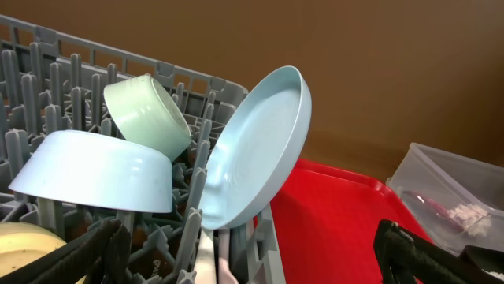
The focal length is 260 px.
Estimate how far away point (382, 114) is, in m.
0.682
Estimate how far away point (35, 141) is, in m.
0.287
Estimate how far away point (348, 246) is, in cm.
34.9
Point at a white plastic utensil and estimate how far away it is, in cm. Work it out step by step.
Location: (88, 169)
Edges: (89, 205), (101, 135)
Size in the image = sqrt((101 - 89)^2 + (205 - 135)^2) = 71 px
Actual size ≈ 4.9 cm
Depth = focal length * actual size / size in the image = 260 * 4.9 / 71 = 17.9 cm
